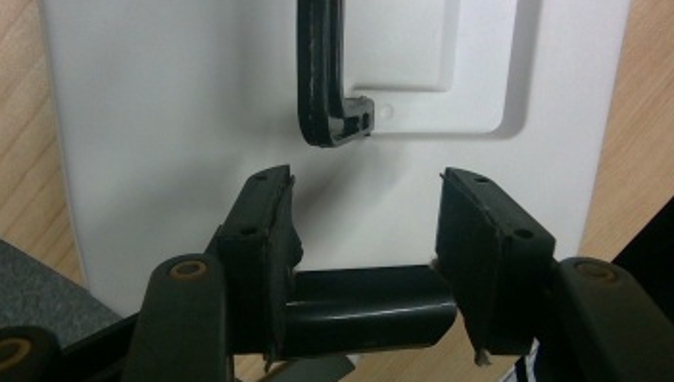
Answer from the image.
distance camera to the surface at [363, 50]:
13.0 cm
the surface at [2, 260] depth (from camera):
77.2 cm
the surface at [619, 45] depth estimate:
14.1 cm
